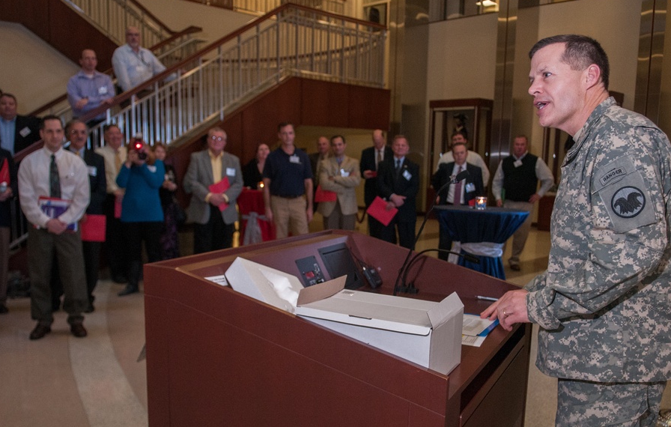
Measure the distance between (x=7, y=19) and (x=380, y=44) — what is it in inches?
213

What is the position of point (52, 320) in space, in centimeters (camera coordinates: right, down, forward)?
(-199, 75, 362)

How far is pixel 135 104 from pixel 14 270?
199cm

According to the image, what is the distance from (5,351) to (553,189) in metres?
6.66

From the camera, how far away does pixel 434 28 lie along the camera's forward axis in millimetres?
8428

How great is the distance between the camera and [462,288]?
74.5 inches

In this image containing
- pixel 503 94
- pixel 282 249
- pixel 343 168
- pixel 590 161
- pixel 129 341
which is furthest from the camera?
pixel 503 94

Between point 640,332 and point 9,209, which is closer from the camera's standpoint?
point 640,332

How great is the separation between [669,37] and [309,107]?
443 cm

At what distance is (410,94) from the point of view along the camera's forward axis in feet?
28.0

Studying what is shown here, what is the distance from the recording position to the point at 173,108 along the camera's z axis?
5697 millimetres

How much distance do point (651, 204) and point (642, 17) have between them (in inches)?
244

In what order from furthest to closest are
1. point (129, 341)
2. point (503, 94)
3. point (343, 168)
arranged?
point (503, 94) → point (343, 168) → point (129, 341)

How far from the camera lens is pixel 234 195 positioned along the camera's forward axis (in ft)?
16.5

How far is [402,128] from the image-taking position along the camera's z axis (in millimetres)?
8543

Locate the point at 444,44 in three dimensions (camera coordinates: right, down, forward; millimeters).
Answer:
(1809, -2803, 8359)

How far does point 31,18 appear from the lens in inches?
287

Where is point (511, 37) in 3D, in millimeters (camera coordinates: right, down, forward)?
(2542, -2542, 7271)

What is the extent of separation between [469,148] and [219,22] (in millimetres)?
5919

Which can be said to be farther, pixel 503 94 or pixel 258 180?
pixel 503 94

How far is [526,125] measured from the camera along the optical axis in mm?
7264

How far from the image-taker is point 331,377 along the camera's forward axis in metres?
1.14

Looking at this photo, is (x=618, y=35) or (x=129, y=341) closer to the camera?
(x=129, y=341)
